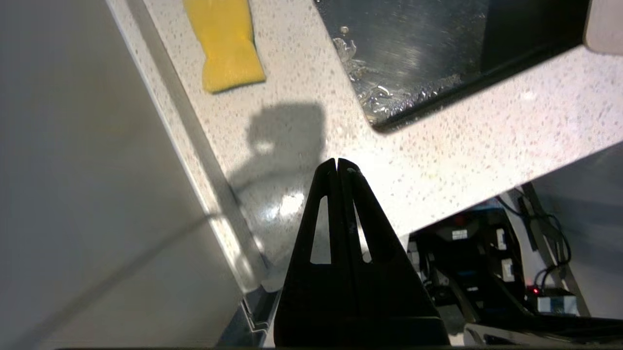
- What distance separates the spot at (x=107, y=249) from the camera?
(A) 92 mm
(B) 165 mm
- B
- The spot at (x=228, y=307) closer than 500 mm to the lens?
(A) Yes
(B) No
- A
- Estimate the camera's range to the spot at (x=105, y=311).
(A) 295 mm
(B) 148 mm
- B
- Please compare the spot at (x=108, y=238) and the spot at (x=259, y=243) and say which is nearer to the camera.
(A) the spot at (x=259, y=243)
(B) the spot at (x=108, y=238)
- B
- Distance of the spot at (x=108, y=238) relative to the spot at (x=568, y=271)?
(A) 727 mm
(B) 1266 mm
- B
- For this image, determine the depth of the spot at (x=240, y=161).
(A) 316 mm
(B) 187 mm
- A
